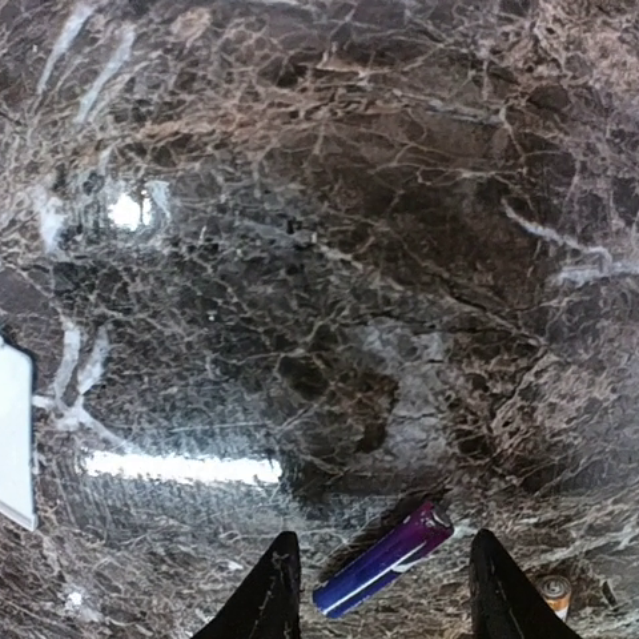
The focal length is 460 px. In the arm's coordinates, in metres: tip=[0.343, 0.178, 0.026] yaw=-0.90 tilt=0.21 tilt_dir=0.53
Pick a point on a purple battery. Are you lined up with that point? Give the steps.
Purple battery: pixel (385, 557)
Spot straight below the gripper: (384, 540)
Error right in the image ≈ 0.000 m
Error up in the image ≈ -0.005 m
Image right, in the arm's axes = (cos(yaw), sin(yaw)) = (cos(-0.90), sin(-0.90)) = (0.622, -0.783)
Image up, in the arm's axes = (-sin(yaw), cos(yaw)) = (0.783, 0.622)
Move = error right · image right + error up · image up = 0.000 · (0.622, -0.783) + (-0.005) · (0.783, 0.622) = (-0.004, -0.003) m
New position = tip + move = (0.343, 0.178) + (-0.004, -0.003) = (0.339, 0.175) m
Length of the move = √((-0.004)² + (-0.003)²) = 0.005 m
Lined up (within 0.02 m)? 0.005 < 0.02, so yes
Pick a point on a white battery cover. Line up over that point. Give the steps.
White battery cover: pixel (3, 429)
Spot straight below the gripper: (384, 540)
Error right in the image ≈ -0.109 m
Error up in the image ≈ 0.020 m
Image right, in the arm's axes = (cos(yaw), sin(yaw)) = (cos(-0.90), sin(-0.90)) = (0.622, -0.783)
Image up, in the arm's axes = (-sin(yaw), cos(yaw)) = (0.783, 0.622)
Move = error right · image right + error up · image up = -0.109 · (0.622, -0.783) + 0.020 · (0.783, 0.622) = (-0.052, 0.098) m
New position = tip + move = (0.343, 0.178) + (-0.052, 0.098) = (0.291, 0.276) m
Length of the move = √((-0.052)² + 0.098²) = 0.111 m
Lined up already (within 0.02 m)? 0.111 ≥ 0.02, so no
